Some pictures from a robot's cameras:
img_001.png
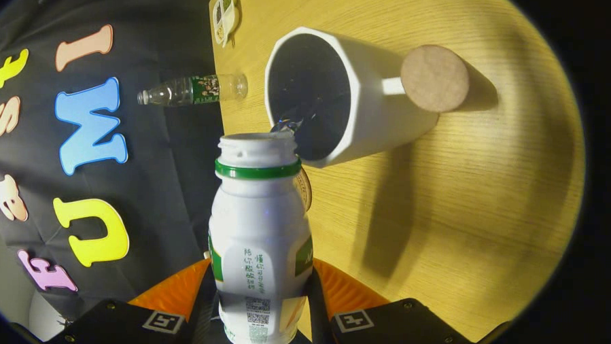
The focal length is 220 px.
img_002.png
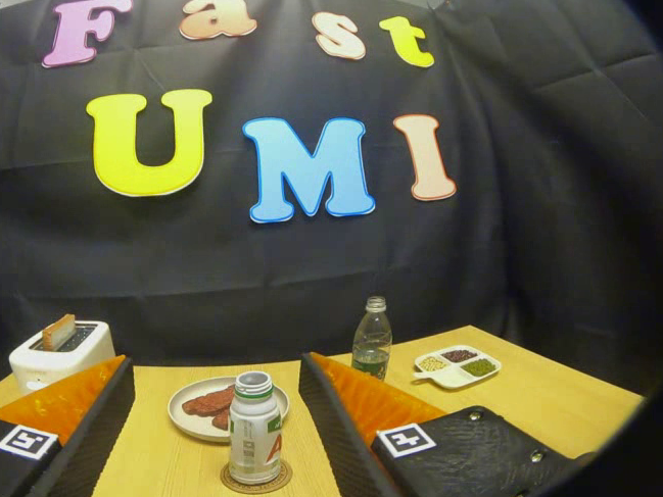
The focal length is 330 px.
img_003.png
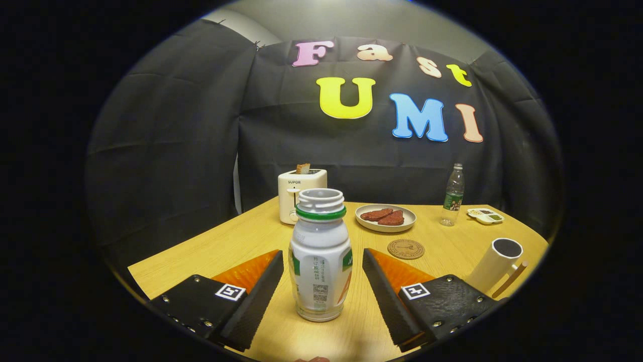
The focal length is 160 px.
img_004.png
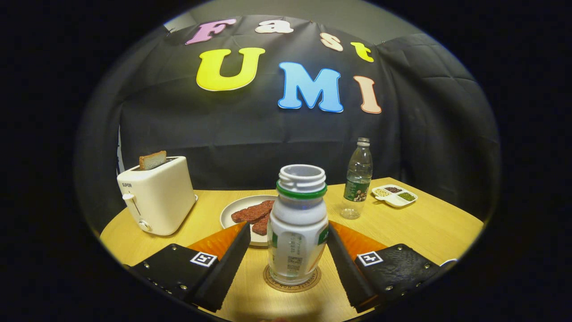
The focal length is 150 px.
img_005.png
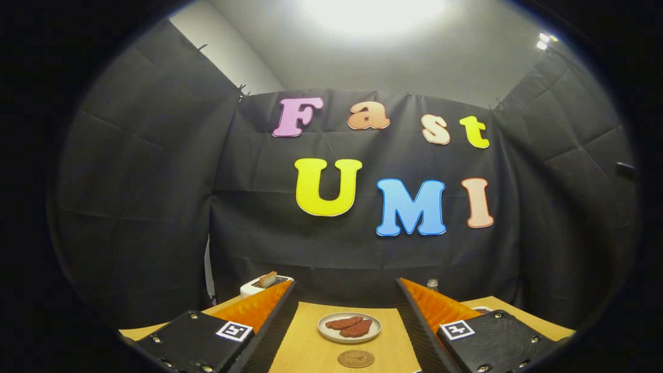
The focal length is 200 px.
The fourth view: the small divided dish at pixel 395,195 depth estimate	408mm
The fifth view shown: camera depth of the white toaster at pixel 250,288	467mm
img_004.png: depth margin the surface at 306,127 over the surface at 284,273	503mm
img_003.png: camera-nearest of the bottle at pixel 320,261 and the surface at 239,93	the bottle at pixel 320,261
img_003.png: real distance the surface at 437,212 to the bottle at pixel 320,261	604mm
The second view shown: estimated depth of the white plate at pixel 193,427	418mm
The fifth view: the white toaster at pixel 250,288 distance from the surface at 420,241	722mm
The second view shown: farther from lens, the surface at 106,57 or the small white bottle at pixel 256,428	the surface at 106,57
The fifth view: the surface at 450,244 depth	774mm
